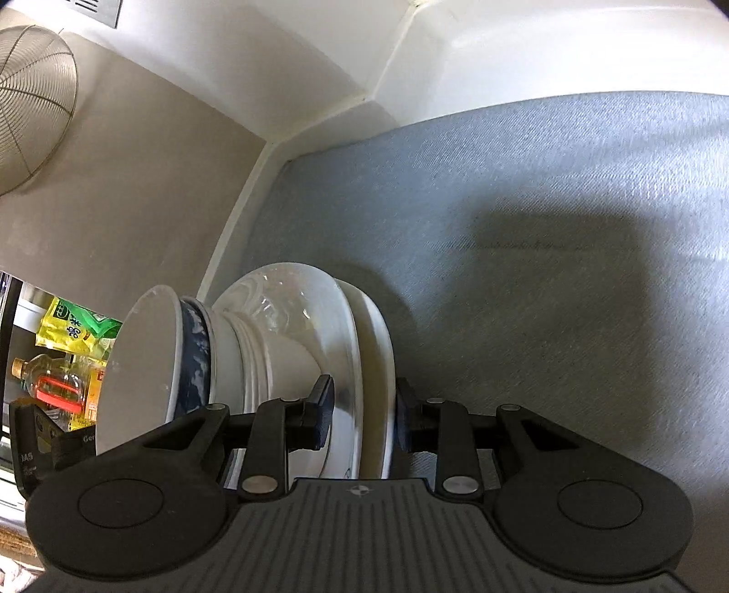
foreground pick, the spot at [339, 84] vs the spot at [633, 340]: the spot at [633, 340]
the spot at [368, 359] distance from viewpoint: 5 in
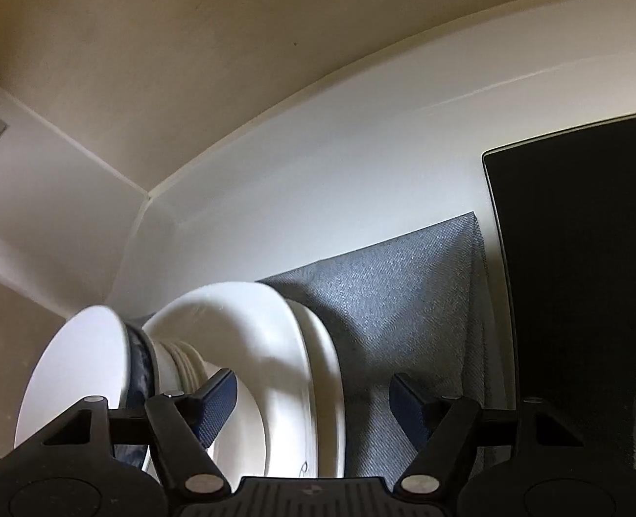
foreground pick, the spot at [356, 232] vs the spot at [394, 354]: the spot at [394, 354]
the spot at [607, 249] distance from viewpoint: 5 in
